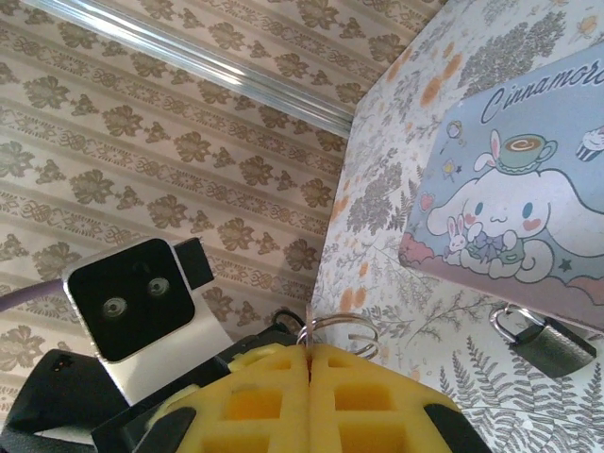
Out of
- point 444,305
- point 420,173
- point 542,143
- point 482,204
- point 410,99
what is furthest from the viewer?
point 410,99

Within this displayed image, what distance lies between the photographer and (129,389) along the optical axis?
0.502ft

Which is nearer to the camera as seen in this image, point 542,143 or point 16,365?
point 542,143

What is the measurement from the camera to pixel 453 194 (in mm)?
241

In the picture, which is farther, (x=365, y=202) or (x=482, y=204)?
(x=365, y=202)

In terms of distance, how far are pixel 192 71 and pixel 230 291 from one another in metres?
0.46

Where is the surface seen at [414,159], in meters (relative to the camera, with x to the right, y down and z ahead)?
(0.139, -0.083, 0.464)

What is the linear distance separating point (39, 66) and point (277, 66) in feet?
1.46

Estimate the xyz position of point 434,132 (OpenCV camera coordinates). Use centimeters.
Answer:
(15.6, -11.2, 44.0)

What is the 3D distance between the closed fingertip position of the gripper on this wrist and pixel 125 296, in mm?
92

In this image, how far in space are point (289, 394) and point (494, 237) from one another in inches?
6.53

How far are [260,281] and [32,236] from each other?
39.6 centimetres

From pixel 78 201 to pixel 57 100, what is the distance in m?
0.20

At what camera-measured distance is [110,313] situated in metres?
0.14

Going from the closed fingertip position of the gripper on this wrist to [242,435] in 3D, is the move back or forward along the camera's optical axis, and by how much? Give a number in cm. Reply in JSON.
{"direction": "back", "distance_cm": 3.5}

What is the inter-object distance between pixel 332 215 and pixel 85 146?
472mm

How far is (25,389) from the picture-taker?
0.620ft

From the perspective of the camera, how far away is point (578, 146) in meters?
0.16

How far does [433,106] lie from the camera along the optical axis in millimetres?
464

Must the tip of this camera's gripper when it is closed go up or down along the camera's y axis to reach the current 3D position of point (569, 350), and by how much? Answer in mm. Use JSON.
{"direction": "down", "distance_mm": 32}

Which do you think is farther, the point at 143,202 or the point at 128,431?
the point at 143,202

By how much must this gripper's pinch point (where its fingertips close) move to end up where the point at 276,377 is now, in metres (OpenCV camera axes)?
(-0.007, -0.005, -0.019)

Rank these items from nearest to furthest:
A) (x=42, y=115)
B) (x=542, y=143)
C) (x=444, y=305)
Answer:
(x=542, y=143) < (x=444, y=305) < (x=42, y=115)

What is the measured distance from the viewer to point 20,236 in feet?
1.98

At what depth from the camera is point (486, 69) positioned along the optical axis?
38.1 cm

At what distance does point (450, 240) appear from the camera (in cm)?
22.9

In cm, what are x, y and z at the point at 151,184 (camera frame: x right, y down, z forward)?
(-28.9, -7.9, 69.3)
